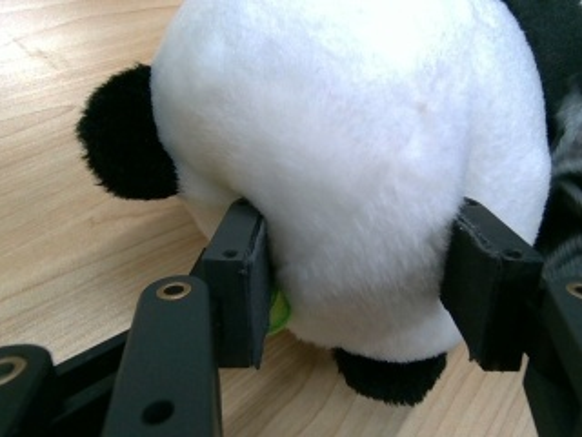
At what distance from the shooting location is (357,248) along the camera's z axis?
3.47 inches

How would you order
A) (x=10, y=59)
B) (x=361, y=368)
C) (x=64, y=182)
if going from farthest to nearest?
(x=10, y=59) → (x=64, y=182) → (x=361, y=368)

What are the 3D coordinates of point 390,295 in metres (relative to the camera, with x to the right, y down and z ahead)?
(0.024, 0.018, 0.093)

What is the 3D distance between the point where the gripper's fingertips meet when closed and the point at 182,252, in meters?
0.076

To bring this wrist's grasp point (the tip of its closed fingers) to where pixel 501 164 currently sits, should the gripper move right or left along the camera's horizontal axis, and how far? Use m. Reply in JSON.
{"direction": "right", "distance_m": 0.036}

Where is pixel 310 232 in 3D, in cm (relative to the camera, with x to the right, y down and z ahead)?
(0.4, 0.3, 8.9)

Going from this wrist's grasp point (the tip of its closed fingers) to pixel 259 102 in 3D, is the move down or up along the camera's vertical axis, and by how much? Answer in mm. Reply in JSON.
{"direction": "up", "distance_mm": 30}

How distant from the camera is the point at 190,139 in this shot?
9.7 centimetres

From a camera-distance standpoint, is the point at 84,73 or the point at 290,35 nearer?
the point at 290,35

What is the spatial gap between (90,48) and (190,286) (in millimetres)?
185

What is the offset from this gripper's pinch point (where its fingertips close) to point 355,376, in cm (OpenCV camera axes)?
(0.7, 5.4, 2.9)

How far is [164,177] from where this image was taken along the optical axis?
0.394 feet

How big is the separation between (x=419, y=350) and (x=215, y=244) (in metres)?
0.069

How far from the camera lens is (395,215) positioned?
84 mm

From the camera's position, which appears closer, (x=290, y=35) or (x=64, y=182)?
(x=290, y=35)

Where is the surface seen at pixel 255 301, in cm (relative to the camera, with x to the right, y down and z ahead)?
(-0.7, 1.7, 7.9)

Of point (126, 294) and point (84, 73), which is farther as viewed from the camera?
point (84, 73)

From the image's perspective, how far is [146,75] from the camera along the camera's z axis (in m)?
0.110

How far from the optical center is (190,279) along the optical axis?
0.074 m

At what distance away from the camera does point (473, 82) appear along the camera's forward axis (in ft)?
0.325

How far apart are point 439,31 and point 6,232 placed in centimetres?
15.5

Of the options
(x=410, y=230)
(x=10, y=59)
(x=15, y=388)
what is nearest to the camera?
(x=15, y=388)

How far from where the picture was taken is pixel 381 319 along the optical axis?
0.098 meters

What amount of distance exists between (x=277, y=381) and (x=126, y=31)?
19.6 cm

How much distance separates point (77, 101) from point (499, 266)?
188mm

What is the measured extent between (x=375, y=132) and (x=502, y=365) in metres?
0.056

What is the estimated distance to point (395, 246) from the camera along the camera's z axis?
0.087 metres
